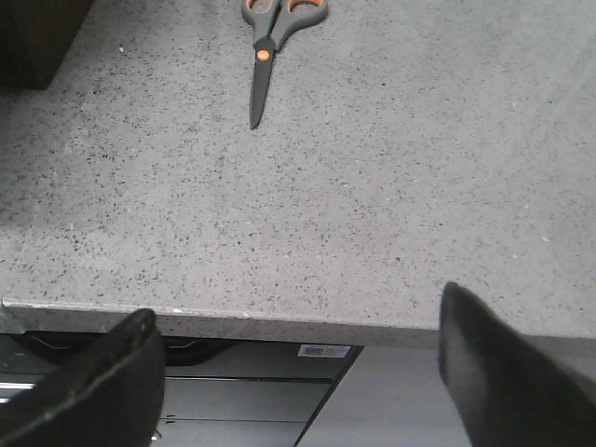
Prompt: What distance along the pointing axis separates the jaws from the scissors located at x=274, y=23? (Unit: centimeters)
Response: 36cm.

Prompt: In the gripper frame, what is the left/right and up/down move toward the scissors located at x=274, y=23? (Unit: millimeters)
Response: Left by 25mm and up by 85mm.

